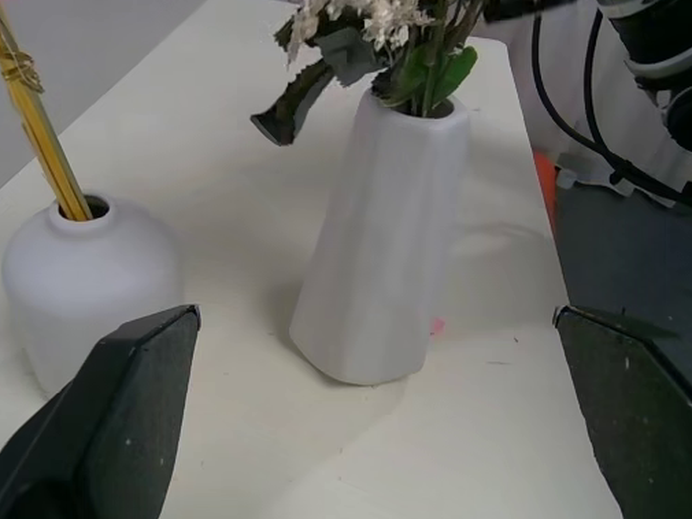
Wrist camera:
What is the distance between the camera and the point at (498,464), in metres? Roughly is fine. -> 0.27 metres
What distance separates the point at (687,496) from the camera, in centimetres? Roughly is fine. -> 7 centimetres
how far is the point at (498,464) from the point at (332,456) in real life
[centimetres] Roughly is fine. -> 8 centimetres
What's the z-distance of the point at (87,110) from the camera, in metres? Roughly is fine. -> 0.46 metres
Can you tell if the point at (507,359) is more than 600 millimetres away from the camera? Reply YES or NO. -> NO
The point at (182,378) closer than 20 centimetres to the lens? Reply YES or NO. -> YES
